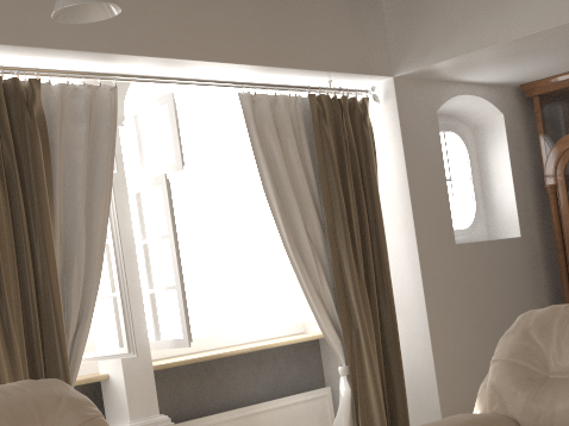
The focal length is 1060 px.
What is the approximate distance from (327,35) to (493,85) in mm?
1710

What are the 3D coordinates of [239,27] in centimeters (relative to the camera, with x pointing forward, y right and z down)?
(561, -24, -96)

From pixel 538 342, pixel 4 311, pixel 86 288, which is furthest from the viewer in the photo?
pixel 86 288

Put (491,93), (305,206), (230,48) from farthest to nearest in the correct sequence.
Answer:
(491,93) > (305,206) > (230,48)

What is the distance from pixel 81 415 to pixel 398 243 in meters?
3.18

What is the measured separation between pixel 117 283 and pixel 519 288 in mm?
3177

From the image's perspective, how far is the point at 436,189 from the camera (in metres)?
6.70

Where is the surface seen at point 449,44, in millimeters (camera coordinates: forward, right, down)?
(6263, 955, -972)

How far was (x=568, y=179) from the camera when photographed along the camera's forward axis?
7.35 m

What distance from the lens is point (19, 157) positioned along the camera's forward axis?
4.65m

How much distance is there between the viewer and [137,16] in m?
5.11

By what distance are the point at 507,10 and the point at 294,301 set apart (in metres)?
2.31

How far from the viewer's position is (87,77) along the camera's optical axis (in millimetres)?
5035

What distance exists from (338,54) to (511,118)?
184 cm

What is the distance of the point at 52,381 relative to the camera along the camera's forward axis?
13.0 feet

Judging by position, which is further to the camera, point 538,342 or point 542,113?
point 542,113

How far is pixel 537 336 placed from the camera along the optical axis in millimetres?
3818

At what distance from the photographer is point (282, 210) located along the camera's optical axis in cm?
588

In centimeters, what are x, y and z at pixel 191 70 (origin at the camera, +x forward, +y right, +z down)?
(555, -49, -73)

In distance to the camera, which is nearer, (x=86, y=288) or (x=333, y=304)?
(x=86, y=288)

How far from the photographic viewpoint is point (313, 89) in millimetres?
6230

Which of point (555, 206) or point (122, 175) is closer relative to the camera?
point (122, 175)

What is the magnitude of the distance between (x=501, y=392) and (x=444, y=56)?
2.93 metres
